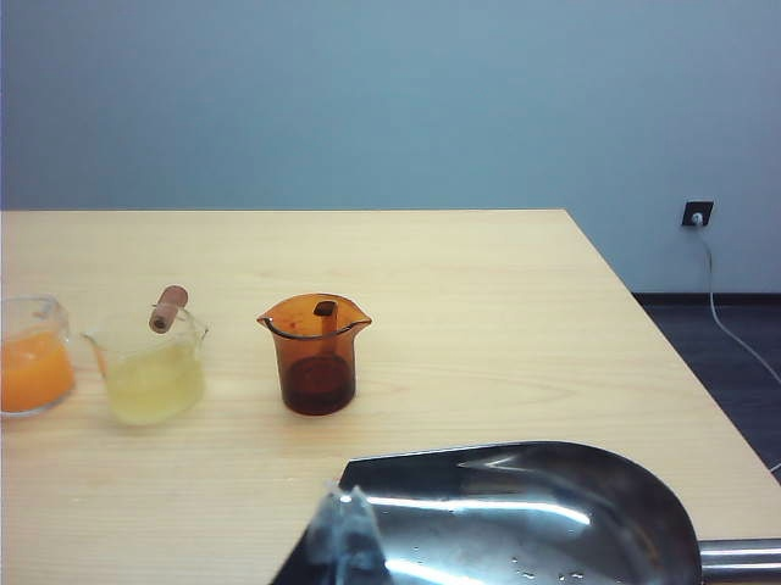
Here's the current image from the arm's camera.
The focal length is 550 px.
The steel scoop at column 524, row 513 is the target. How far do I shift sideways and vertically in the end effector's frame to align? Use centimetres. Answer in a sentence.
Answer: You'd move 6.4 cm right and 13.5 cm down.
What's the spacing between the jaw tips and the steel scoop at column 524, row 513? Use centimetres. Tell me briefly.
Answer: 17.9 cm.
